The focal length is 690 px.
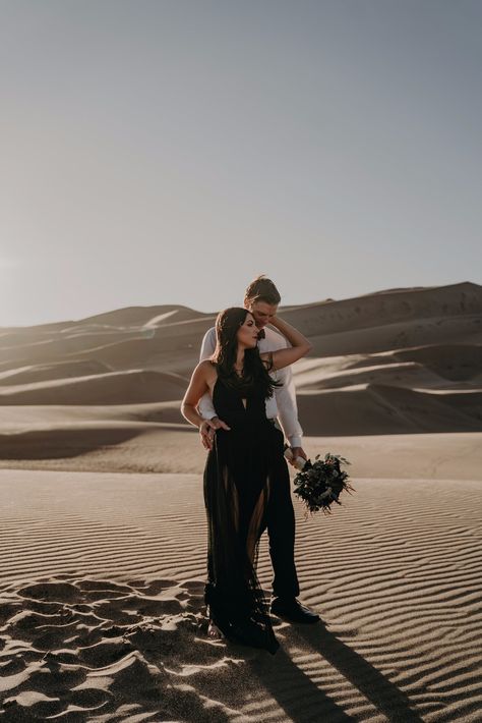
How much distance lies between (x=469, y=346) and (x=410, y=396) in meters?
15.1

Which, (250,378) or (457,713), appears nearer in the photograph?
(457,713)

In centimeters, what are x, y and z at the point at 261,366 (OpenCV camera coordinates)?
(13, 3, 449)

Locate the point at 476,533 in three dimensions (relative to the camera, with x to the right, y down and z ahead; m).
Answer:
(2.59, 1.88, 7.64)

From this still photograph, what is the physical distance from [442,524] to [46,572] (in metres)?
4.60

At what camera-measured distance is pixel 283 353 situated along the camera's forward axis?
4586 mm

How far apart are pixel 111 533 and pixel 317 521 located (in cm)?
251

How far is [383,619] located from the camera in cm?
482

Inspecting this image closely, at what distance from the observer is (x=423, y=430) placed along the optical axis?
25.7 m

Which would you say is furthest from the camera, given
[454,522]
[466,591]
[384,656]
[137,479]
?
[137,479]

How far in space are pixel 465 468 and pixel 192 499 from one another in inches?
342

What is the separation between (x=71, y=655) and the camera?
159 inches

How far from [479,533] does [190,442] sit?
11609mm

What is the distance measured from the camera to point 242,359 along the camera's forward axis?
448 cm

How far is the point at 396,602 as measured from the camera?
519 centimetres

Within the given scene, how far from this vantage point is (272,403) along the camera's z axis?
4.57 meters

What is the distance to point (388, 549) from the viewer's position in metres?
6.84

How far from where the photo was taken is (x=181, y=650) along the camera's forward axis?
13.6ft

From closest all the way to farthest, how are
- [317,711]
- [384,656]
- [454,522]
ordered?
[317,711], [384,656], [454,522]

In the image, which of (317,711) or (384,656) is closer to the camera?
(317,711)

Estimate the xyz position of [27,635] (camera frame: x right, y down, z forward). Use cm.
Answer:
(-133, 171, 433)

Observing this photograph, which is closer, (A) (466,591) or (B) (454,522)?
(A) (466,591)

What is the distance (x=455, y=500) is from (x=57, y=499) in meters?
5.61
